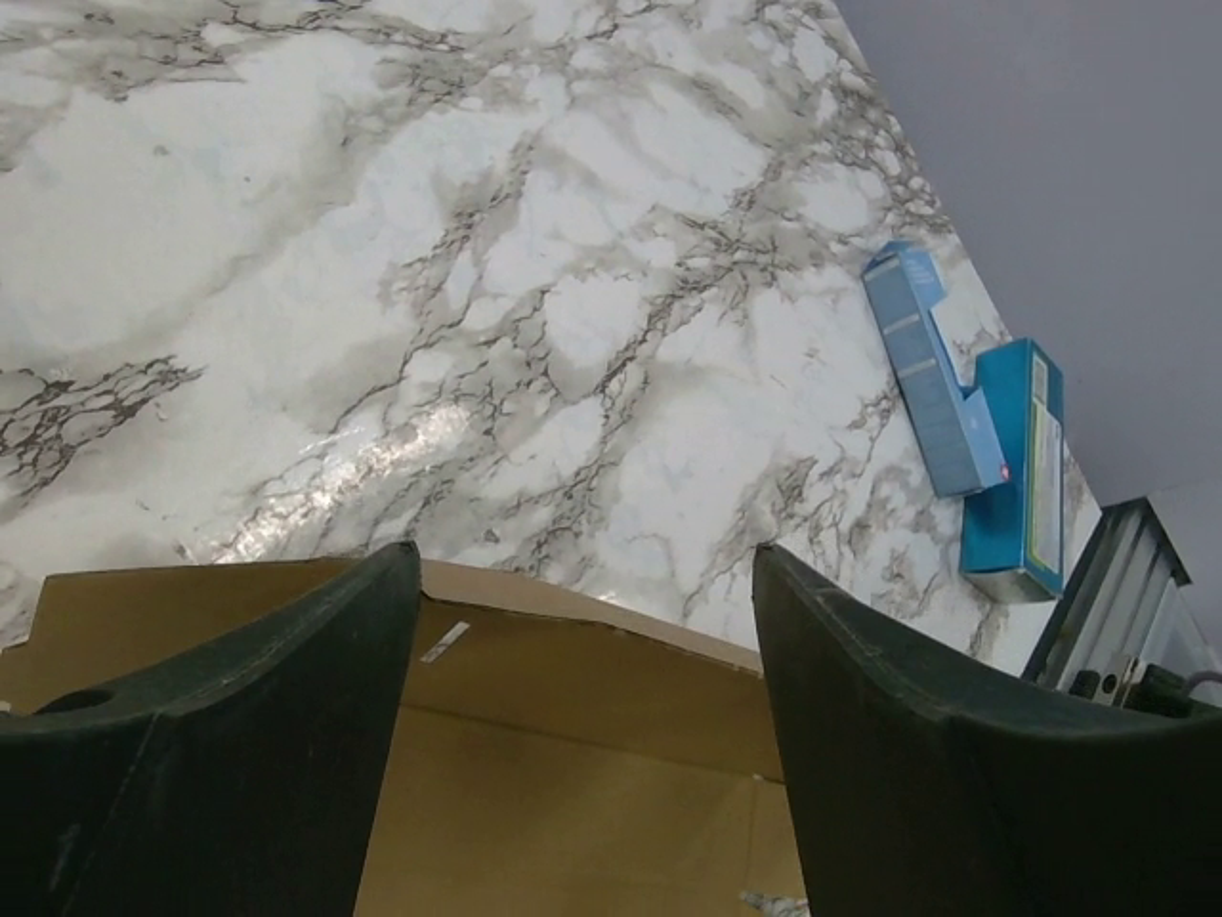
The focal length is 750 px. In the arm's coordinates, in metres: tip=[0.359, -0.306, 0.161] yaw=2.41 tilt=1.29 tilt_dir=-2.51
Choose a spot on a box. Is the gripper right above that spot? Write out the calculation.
Box: at (1012, 558)
Going straight down, the gripper lands at: (365, 638)
Gap right in the image ≈ 0.376 m
Gap up in the image ≈ 0.070 m
Image right, in the arm's axes = (cos(yaw), sin(yaw)) = (cos(2.41), sin(2.41)) = (-0.744, 0.668)
Image up, in the arm's axes = (-sin(yaw), cos(yaw)) = (-0.668, -0.744)
Move = gap right × image right + gap up × image up = 0.376 × (-0.744, 0.668) + 0.070 × (-0.668, -0.744) = (-0.327, 0.199) m
Target = tip + move = (0.359, -0.306) + (-0.327, 0.199) = (0.032, -0.107) m
Distance to move = √((-0.327)² + 0.199²) = 0.383 m
Lined up (within 0.02 m)? 0.383 ≥ 0.02, so no
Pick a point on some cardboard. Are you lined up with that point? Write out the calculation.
Cardboard: at (583, 765)
Going straight down, the gripper lands at: (365, 638)
Gap right in the image ≈ 0.089 m
Gap up in the image ≈ -0.042 m
Image right, in the arm's axes = (cos(yaw), sin(yaw)) = (cos(2.41), sin(2.41)) = (-0.744, 0.668)
Image up, in the arm's axes = (-sin(yaw), cos(yaw)) = (-0.668, -0.744)
Move = gap right × image right + gap up × image up = 0.089 × (-0.744, 0.668) + (-0.042) × (-0.668, -0.744) = (-0.038, 0.091) m
Target = tip + move = (0.359, -0.306) + (-0.038, 0.091) = (0.321, -0.215) m
Distance to move = √((-0.038)² + 0.091²) = 0.099 m
Lined up (within 0.02 m)? 0.099 ≥ 0.02, so no
